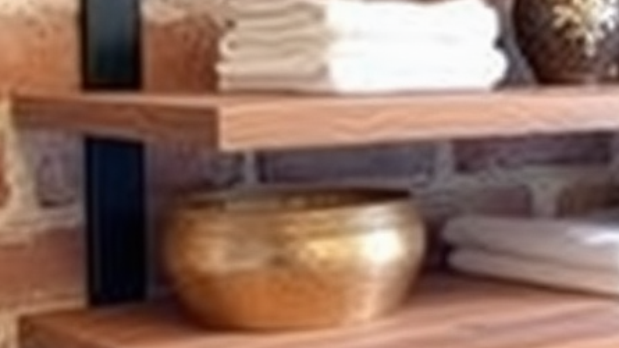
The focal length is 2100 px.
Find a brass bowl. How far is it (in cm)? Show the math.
Location: (292, 256)
Edge pixels: (162, 261), (422, 251)
Size in the image = √((422 - 162)² + (261 - 251)²) = 260 px
True size ≈ 15.0 cm
Depth = focal length · true size / size in the image = 2100 · 15.0 / 260 = 121.2 cm
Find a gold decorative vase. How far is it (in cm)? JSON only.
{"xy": [572, 2], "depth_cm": 137.6}
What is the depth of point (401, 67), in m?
1.201
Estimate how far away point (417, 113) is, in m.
1.163
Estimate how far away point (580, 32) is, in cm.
137.6
